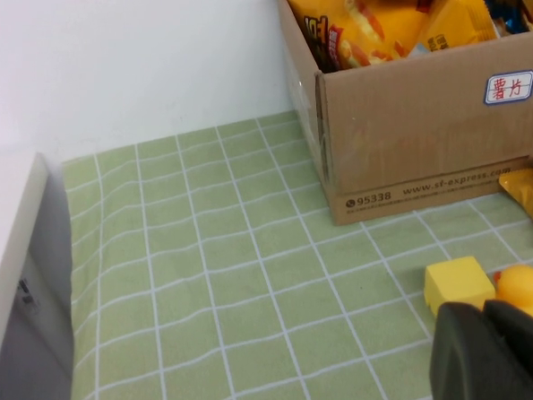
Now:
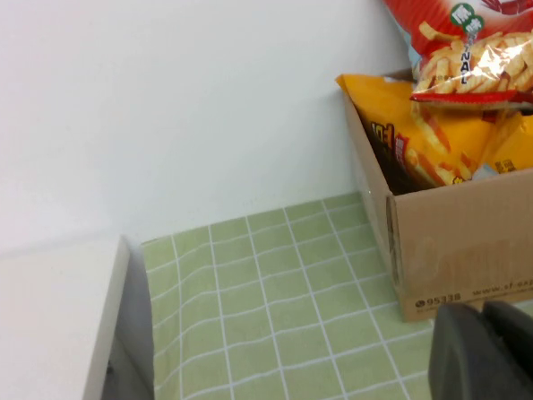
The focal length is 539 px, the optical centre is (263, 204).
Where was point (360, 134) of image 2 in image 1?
[292, 26]
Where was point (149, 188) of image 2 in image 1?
[67, 98]
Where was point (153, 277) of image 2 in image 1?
[73, 196]
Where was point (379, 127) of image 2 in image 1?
[312, 21]
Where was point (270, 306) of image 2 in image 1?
[198, 216]
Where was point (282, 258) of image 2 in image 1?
[212, 173]
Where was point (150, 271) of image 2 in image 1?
[71, 190]
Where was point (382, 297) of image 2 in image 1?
[313, 204]
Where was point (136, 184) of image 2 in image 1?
[52, 92]
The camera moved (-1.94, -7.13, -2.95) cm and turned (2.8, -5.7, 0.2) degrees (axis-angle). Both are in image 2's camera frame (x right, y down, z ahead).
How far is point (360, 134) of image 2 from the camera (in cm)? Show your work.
Same point in image 1: (292, 26)
Lens distortion: small
Without the rotation = (292, 26) rotated by (-2.8, 5.7, -0.2) degrees = (345, 53)
Disparity in y = 53 − 134 = -81 px
Pixels from centre = 53 − 204 = -151 px
Depth = (focal length × move down − pixels from centre × move ahead) / disparity = (539 × (-7.13) − (-151) × (-2.95)) / (-81) = (-3843.07 − 445.45) / (-81) = -4288.52 / (-81) = 52.9 cm
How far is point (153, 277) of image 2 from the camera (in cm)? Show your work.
Same point in image 1: (73, 196)
Lens distortion: small
Without the rotation = (73, 196) rotated by (-2.8, 5.7, -0.2) degrees = (131, 223)
Disparity in y = 223 − 277 = -54 px
Pixels from centre = 223 − 204 = 19 px
Depth = (focal length × move down − pixels from centre × move ahead) / disparity = (539 × (-7.13) − 19 × (-2.95)) / (-54) = (-3843.07 − (-56.05)) / (-54) = -3787.02 / (-54) = 70.1 cm
